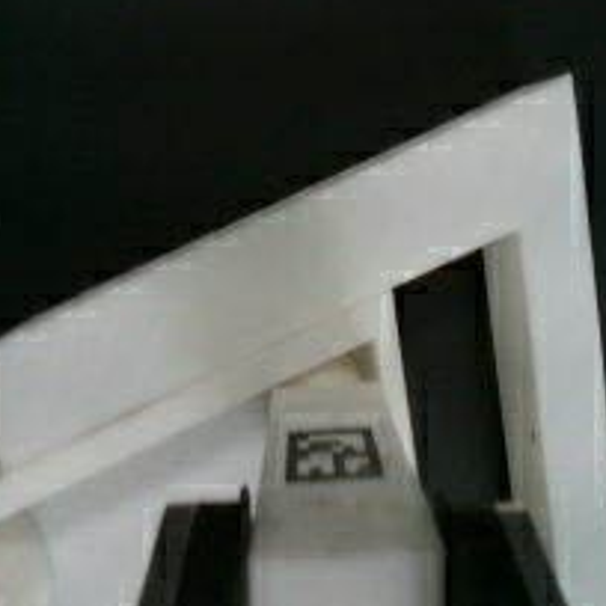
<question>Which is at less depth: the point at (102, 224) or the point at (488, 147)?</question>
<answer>The point at (488, 147), I think.</answer>
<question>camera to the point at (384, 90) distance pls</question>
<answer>That's 6 inches.</answer>
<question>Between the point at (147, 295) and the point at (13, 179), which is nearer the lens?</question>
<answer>The point at (147, 295), it seems.</answer>
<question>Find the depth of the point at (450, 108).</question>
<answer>It's about 6 inches away.</answer>
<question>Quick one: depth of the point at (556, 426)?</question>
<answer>Depth: 5 inches.</answer>
